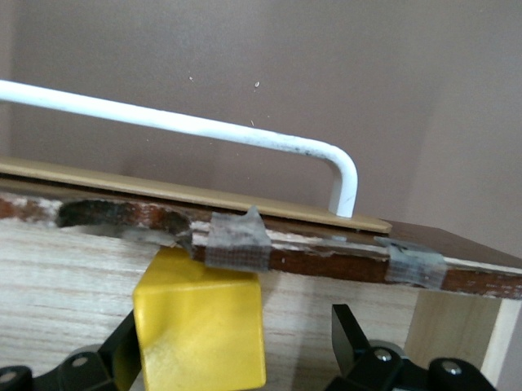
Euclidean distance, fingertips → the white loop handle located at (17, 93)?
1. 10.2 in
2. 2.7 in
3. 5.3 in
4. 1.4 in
3
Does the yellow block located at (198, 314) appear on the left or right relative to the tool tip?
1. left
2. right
1
